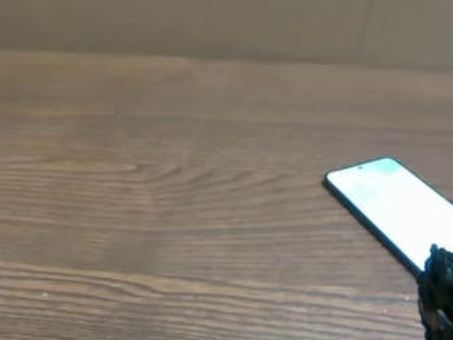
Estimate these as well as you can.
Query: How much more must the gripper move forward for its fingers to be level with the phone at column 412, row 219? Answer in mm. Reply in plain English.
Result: The forward offset of the phone at column 412, row 219 from the gripper's fingertips along the tool axis is 197 millimeters.
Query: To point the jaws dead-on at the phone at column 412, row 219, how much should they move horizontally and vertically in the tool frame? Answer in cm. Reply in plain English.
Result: To center the phone at column 412, row 219 on the tool axis, the gripper moves 17.3 centimeters to the right and 14.4 centimeters down.
